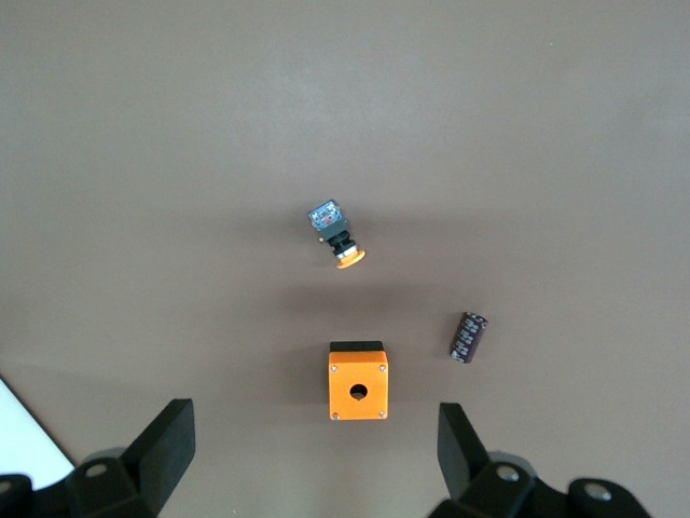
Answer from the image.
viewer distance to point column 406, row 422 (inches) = 23.5
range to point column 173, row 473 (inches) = 5.1
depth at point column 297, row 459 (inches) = 24.0
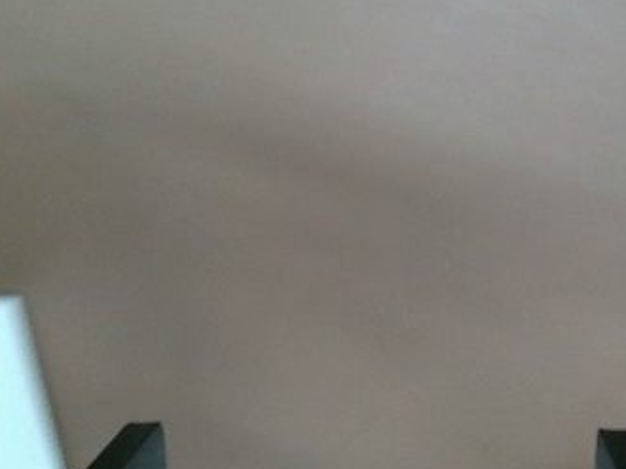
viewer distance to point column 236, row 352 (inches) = 21.1
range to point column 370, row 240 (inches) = 19.7
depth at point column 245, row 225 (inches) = 20.1
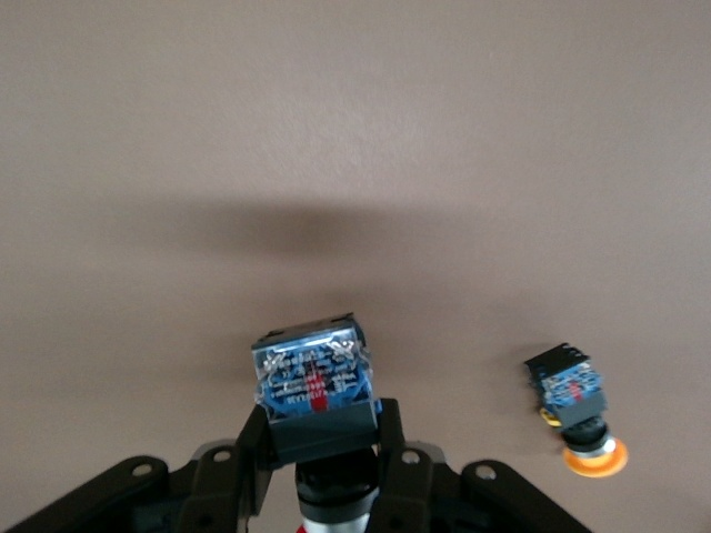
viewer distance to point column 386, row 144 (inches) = 10.1
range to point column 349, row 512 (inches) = 5.3
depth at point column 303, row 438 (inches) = 5.3
